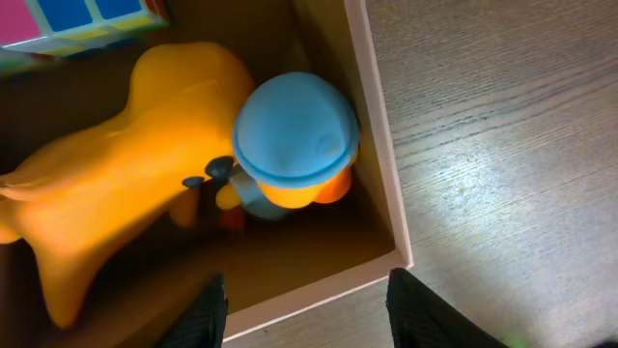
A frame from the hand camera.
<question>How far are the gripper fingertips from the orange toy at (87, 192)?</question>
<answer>106 mm</answer>
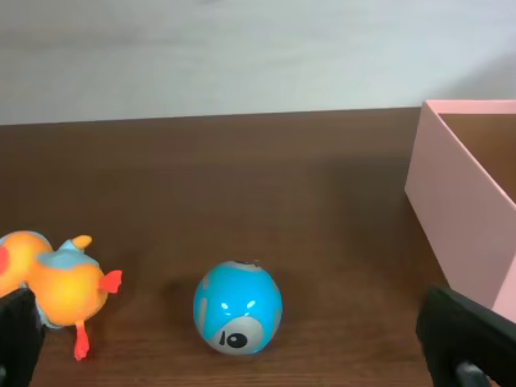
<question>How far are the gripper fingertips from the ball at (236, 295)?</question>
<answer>155 mm</answer>
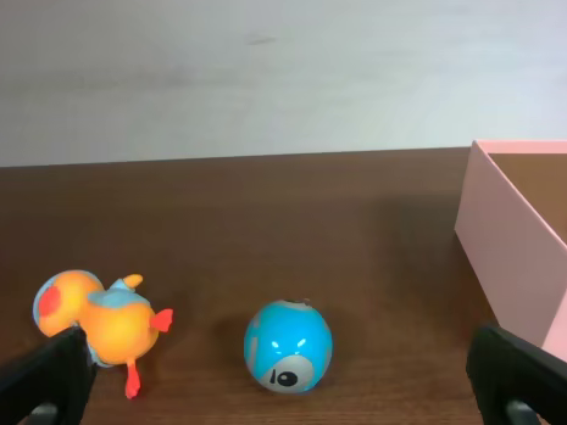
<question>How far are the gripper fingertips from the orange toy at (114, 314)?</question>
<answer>217 mm</answer>
